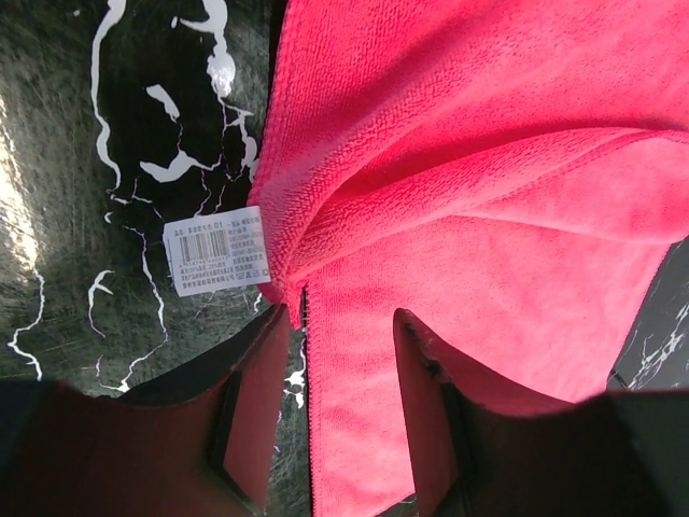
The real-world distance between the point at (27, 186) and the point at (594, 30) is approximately 8.8 inches.
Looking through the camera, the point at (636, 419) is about 1.3 inches away.
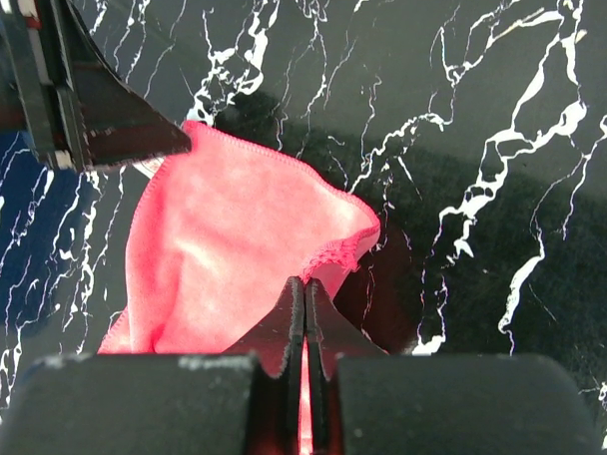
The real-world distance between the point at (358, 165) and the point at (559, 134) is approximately 4.7 inches.
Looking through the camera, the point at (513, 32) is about 9.4 inches away.
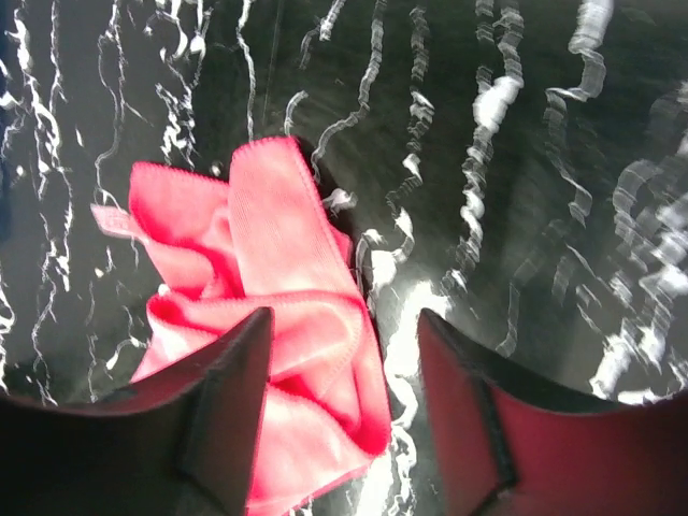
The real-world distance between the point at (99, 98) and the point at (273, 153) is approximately 5.2 inches.
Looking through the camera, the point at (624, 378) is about 9.7 inches away.
